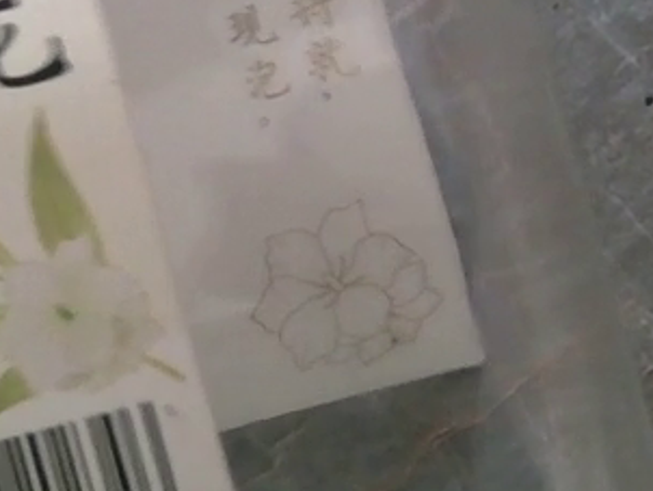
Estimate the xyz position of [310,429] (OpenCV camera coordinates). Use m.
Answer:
(-0.002, 0.024, 0.112)

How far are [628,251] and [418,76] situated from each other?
1.39 inches

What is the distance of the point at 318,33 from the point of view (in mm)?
109

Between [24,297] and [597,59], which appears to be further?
[597,59]

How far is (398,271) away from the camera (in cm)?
10.9

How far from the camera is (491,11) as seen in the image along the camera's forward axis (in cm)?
10.8

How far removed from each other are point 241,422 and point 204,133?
1.51 inches

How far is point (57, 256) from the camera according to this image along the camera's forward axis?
0.200 ft

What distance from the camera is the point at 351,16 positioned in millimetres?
109

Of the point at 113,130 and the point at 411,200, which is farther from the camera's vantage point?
the point at 411,200

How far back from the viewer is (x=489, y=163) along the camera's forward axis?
0.109 metres

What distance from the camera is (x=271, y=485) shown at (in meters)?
0.112

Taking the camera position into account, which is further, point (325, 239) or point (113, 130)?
point (325, 239)

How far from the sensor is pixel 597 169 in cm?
10.8

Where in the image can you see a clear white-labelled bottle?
(27, 135)

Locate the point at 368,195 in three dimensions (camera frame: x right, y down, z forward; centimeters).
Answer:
(0.5, -0.6, 10.9)

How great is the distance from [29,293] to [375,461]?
2.46 inches

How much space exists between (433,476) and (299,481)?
18mm
